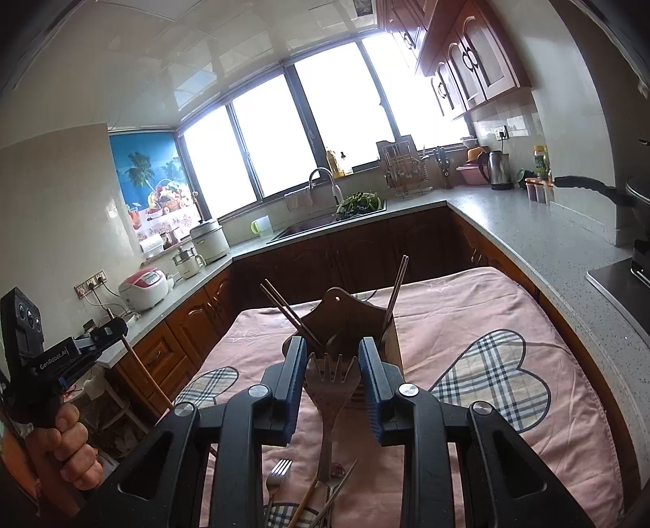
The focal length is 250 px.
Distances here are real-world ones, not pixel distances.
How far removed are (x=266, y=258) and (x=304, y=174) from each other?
0.926 meters

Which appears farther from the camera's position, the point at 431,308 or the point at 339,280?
the point at 339,280

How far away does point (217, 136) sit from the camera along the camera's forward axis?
2019 mm

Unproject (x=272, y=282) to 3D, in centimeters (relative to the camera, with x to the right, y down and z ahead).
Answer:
(-39.1, 2.8, 167.3)

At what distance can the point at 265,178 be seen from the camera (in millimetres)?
2152

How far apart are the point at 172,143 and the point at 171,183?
0.501 meters

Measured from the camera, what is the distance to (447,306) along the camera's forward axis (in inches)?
19.93

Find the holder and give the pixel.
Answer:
[345, 321]

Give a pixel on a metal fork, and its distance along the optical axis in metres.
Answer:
(277, 471), 0.273 metres

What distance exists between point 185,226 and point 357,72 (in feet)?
6.903

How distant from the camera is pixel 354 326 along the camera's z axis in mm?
345

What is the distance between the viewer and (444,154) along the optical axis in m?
1.394

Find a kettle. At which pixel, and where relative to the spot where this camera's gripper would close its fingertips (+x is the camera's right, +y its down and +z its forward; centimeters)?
(499, 171), offset (93.3, -63.2, 93.1)

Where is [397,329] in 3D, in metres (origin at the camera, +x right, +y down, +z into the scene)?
(0.140, 0.106, 0.502)

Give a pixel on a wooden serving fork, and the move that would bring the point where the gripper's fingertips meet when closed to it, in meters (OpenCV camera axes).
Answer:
[333,384], offset (0.001, 0.026, 0.011)

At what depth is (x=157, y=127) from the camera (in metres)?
1.720

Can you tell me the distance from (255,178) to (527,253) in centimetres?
222.9

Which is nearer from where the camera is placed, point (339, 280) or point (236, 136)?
point (339, 280)

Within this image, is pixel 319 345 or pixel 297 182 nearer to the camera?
pixel 319 345

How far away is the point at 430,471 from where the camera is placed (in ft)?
0.138

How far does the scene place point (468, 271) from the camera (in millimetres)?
587
